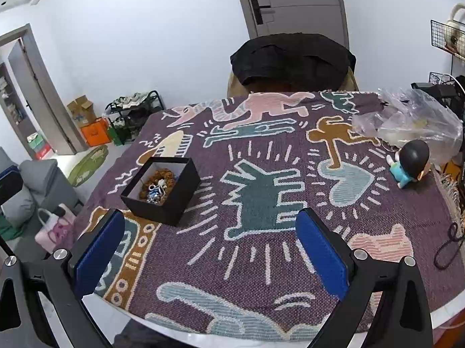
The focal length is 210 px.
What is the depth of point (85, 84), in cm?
214.2
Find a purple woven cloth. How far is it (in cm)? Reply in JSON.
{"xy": [235, 270], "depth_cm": 24.7}
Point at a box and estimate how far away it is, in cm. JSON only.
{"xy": [168, 213], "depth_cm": 32.1}
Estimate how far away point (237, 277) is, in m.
0.239
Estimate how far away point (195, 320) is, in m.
0.199
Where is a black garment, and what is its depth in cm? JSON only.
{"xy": [311, 62], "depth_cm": 64.0}
